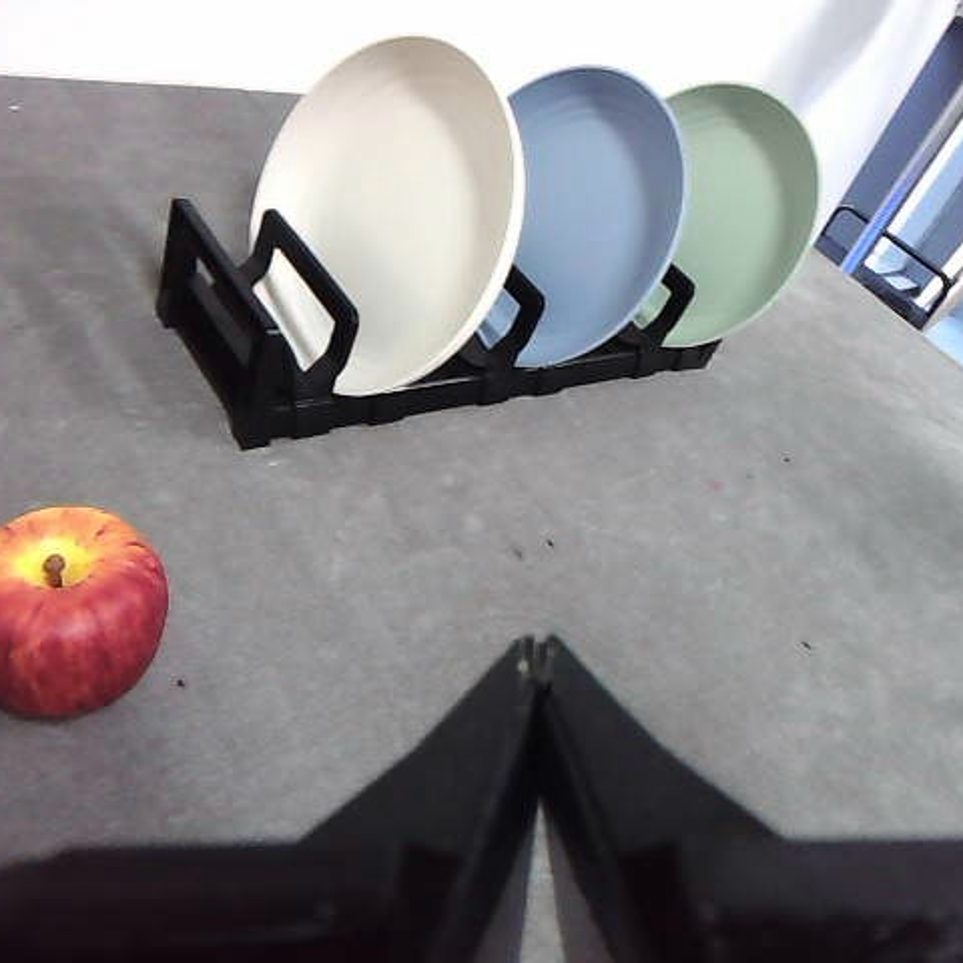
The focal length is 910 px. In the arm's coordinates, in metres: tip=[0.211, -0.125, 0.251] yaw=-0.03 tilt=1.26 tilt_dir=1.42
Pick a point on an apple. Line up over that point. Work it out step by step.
Apple: pixel (61, 606)
Where the gripper would land: below the image
Offset right in the image ≈ -0.110 m
Offset up in the image ≈ 0.131 m
Image right, in the arm's axes = (cos(yaw), sin(yaw)) = (cos(-0.03), sin(-0.03)) = (1.000, -0.030)
Image up, in the arm's axes = (-sin(yaw), cos(yaw)) = (0.030, 1.000)
Move = offset right · image right + offset up · image up = -0.110 · (1.000, -0.030) + 0.131 · (0.030, 1.000) = (-0.106, 0.134) m
Goal = tip + move = (0.211, -0.125) + (-0.106, 0.134) = (0.105, 0.009) m
Length of the move = √((-0.106)² + 0.134²) = 0.171 m
Already lined up (within 0.02 m)? 0.171 ≥ 0.02, so no
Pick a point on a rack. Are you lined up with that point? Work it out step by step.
Rack: pixel (273, 400)
Where the gripper would land: below the image
Offset right in the image ≈ -0.072 m
Offset up in the image ≈ 0.314 m
Image right, in the arm's axes = (cos(yaw), sin(yaw)) = (cos(-0.03), sin(-0.03)) = (1.000, -0.030)
Image up, in the arm's axes = (-sin(yaw), cos(yaw)) = (0.030, 1.000)
Move = offset right · image right + offset up · image up = -0.072 · (1.000, -0.030) + 0.314 · (0.030, 1.000) = (-0.063, 0.316) m
Goal = tip + move = (0.211, -0.125) + (-0.063, 0.316) = (0.148, 0.191) m
Length of the move = √((-0.063)² + 0.316²) = 0.322 m
Lined up (within 0.02 m)? 0.322 ≥ 0.02, so no
